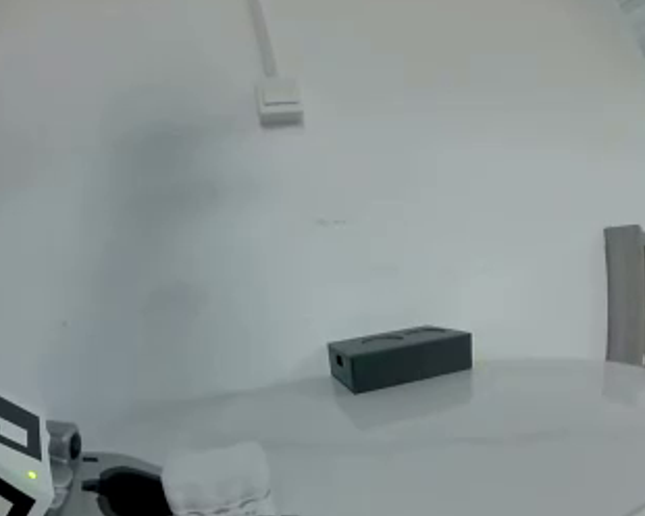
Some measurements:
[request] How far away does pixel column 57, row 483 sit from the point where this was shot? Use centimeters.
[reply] Around 10.4 cm.
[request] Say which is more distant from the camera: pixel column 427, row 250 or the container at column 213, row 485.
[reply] Pixel column 427, row 250 is the more distant one.
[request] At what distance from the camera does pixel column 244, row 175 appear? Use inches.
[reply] Pixel column 244, row 175 sits about 25.2 in away.
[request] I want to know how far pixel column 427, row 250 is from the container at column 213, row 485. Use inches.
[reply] My estimate is 26.0 in.
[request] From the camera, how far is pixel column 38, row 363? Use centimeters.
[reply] Somewhere near 48.0 cm.
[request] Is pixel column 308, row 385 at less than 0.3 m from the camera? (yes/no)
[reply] no
